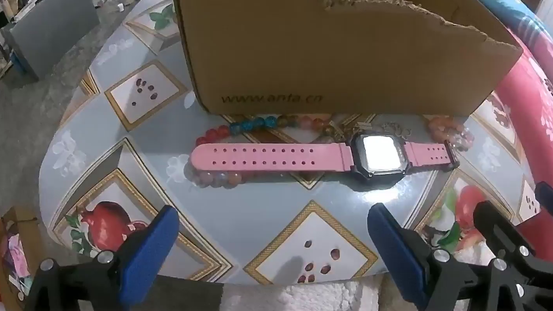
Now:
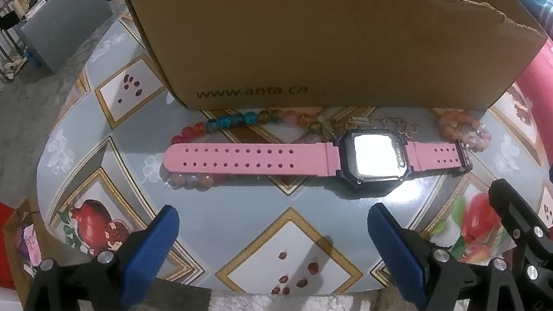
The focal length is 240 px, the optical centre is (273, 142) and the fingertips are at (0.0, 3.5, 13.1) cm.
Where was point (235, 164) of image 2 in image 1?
[263, 162]
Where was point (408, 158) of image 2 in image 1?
[407, 155]
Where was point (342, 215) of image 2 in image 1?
[357, 206]
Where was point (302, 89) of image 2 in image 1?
[317, 98]
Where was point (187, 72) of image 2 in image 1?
[221, 77]
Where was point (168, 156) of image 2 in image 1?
[196, 155]
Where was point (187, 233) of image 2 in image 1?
[215, 230]
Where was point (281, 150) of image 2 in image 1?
[302, 150]
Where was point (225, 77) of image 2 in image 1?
[254, 84]
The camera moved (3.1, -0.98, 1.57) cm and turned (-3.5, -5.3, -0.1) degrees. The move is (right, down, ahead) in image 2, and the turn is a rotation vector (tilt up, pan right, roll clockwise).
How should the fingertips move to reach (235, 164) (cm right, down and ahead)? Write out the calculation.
In image 1: (263, 162)
Lens distortion: small
Without the rotation = (263, 162) rotated by (3.5, 5.3, 0.1) degrees = (285, 147)
Disparity in x = 285 - 235 = 50 px
Pixels from centre = 285 - 273 = 12 px
Depth = (focal length · move right - pixels from centre · move ahead) / disparity = (240 · 3.1 - 12 · 1.57) / 50 = (744 - 18.84) / 50 = 725.16 / 50 = 14.5 cm
Right of the camera = (x - centre x) · depth / focal length = (235 - 273) · 14.5 / 240 = -2.3 cm
Down from the camera = (y - centre y) · depth / focal length = (164 - 142) · 14.5 / 240 = 1.3 cm
From the fingertips = (right, down, depth) - fingertips = (-2.3, 1.3, 14.5) - (0.0, 3.5, 13.1) = (-2.3, -2.2, 1.4) cm
Between the fingers? no
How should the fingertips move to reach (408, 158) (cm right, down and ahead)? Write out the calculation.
In image 1: (407, 155)
Lens distortion: too large to triangulate
Estimated depth ≈ 14.4 cm
Right of the camera ≈ 9.1 cm
Down from the camera ≈ 1.0 cm
From the fingertips = (right, down, depth) - fingertips = (9.1, 1.0, 14.4) - (0.0, 3.5, 13.1) = (9.1, -2.5, 1.3) cm
Between the fingers? no
